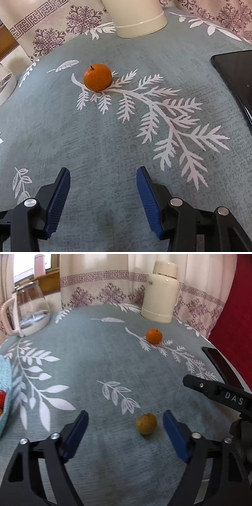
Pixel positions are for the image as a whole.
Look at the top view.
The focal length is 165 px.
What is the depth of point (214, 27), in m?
0.193
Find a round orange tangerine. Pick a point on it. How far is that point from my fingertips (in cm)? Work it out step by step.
Where the fingertips would meet: at (105, 173), depth ≈ 12.9 cm
Round orange tangerine: at (97, 77), depth ≈ 21.0 cm
Ahead = object depth − fingertip depth = 21.0 − 12.9 = 8.1 cm
Right of the fingertips ≈ -0.9 cm
Down from the fingertips ≈ -10.4 cm
Total distance = √(ahead² + right² + down²) = √(8.1² + (-0.9)² + (-10.4)²) = 13.2 cm
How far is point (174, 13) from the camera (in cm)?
30.8
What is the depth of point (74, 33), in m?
0.520
